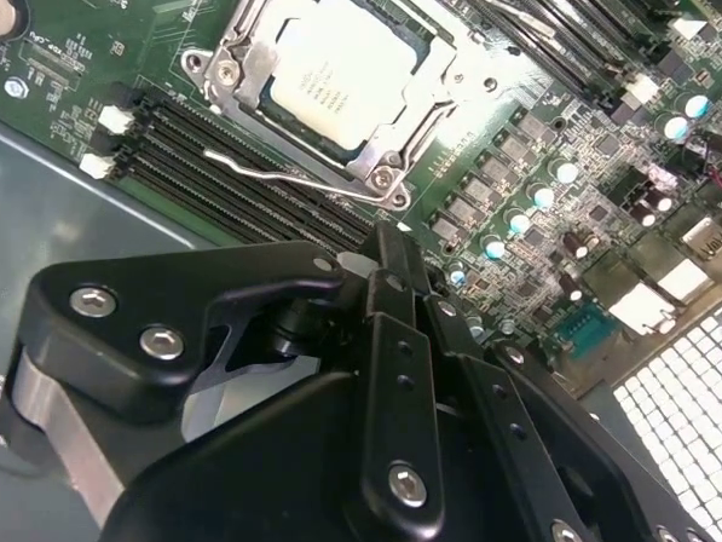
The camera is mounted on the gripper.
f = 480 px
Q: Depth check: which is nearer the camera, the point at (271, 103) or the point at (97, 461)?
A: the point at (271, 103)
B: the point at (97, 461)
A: B
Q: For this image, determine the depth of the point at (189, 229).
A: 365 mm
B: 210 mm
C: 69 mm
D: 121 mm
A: B
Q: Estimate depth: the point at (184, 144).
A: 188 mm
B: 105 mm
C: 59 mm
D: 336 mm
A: A
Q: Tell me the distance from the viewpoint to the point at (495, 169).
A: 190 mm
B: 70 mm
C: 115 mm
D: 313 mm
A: A
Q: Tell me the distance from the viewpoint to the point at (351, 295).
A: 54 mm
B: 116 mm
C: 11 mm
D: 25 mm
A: B
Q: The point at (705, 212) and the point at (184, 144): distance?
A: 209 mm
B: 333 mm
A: A
